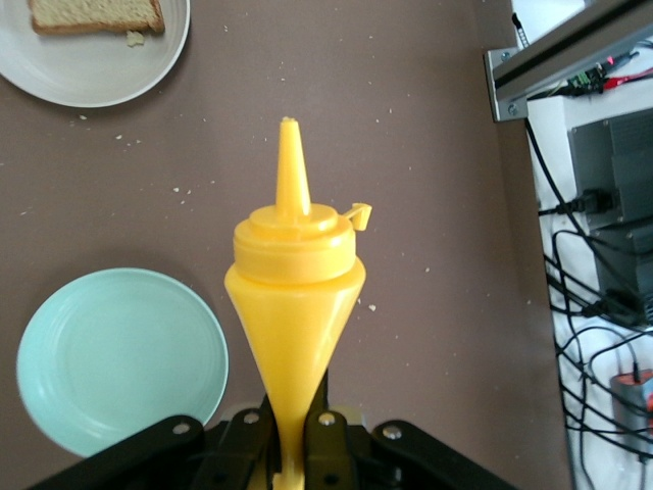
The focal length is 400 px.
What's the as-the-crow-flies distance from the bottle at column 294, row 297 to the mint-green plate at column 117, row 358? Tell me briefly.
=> Roughly 15.0 inches.
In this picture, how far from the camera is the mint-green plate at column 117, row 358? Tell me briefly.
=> Around 16.2 inches.
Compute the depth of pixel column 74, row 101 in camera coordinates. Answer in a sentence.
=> The camera is 14.8 inches from pixel column 74, row 101.
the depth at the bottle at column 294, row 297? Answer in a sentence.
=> I'd estimate 4.4 inches.
